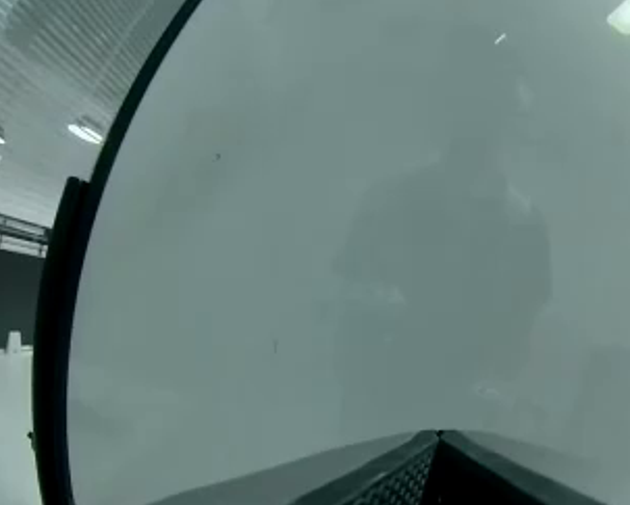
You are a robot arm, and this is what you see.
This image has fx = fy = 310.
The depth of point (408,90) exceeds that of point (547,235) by 36 mm.
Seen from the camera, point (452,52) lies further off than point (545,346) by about 52 mm.
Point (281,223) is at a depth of 232 mm.
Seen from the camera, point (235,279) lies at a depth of 228 mm.
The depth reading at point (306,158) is 239 mm.
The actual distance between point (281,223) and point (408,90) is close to 147 mm.
